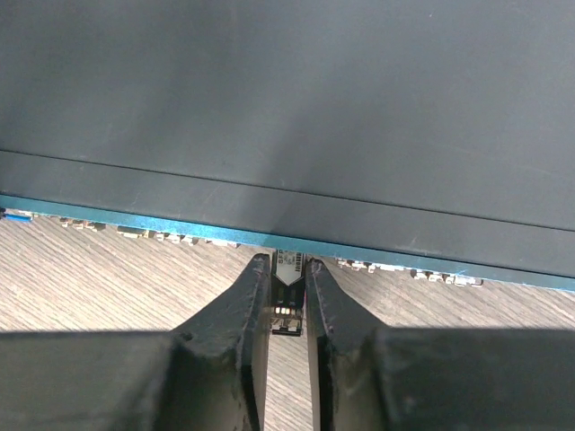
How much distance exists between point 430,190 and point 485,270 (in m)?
0.033

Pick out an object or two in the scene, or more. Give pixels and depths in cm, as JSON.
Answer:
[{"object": "small black plug", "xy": [288, 305], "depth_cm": 14.2}]

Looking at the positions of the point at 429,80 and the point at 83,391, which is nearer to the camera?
the point at 83,391

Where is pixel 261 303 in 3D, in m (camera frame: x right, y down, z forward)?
(-0.007, 0.023, 0.100)

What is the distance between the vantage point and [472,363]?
3.2cm

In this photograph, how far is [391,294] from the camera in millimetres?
175

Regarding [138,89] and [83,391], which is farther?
[138,89]

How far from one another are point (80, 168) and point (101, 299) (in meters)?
0.075

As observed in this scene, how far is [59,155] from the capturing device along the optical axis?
137mm

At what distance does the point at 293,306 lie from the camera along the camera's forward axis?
143mm

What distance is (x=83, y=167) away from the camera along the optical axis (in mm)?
137

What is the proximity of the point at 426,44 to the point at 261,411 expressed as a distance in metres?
0.121

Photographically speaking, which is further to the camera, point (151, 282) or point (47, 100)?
point (151, 282)

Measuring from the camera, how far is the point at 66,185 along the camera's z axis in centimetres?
13.7

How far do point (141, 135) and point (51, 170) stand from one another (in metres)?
0.035

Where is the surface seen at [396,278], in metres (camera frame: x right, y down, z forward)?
(0.050, 0.029, 0.175)

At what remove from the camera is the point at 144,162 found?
0.440ft

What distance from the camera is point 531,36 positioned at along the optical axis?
0.407 ft
